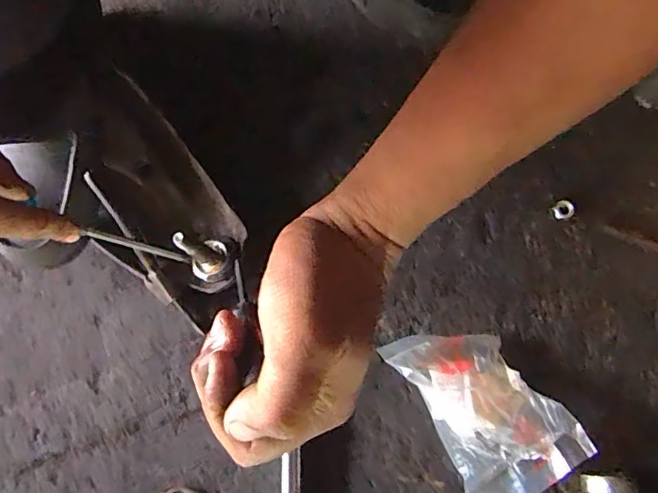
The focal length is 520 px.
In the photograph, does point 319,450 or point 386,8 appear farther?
point 386,8

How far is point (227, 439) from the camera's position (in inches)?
9.29

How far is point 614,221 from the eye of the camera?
20.29 inches

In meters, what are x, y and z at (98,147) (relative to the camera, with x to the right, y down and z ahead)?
(-0.219, -0.094, 0.481)

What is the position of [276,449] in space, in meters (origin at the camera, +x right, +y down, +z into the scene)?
(-0.025, 0.094, 0.240)

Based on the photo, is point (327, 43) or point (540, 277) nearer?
point (540, 277)

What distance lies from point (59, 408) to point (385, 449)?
11.67 inches

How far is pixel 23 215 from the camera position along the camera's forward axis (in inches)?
12.87

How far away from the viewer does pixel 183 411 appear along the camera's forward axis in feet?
1.52

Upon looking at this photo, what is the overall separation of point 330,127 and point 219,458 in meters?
0.34

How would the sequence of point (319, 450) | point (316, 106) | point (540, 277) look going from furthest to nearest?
point (316, 106) → point (540, 277) → point (319, 450)

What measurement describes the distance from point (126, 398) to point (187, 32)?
1.294 feet

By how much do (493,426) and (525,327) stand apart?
0.11 meters

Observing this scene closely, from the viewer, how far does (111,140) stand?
0.49 meters

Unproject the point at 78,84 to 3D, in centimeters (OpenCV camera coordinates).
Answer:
(-24.2, -15.7, 48.6)

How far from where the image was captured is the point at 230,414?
226 mm

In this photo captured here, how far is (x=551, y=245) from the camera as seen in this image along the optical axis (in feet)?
1.67

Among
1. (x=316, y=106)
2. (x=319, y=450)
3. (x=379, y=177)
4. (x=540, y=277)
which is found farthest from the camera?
(x=316, y=106)

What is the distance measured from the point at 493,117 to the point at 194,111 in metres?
0.41

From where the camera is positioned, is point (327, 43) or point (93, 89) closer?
point (93, 89)

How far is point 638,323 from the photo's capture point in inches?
19.46

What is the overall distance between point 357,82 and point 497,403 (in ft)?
1.12

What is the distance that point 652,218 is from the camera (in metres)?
0.51
